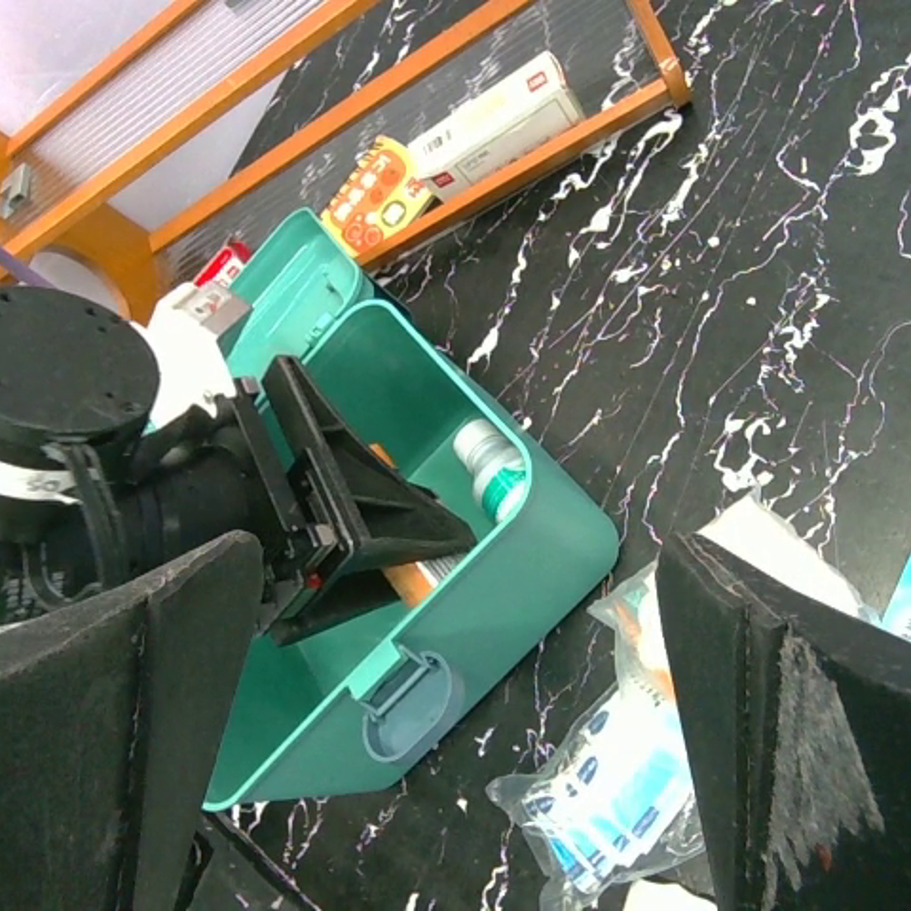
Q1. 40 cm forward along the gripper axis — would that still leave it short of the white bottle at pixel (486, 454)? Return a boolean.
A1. False

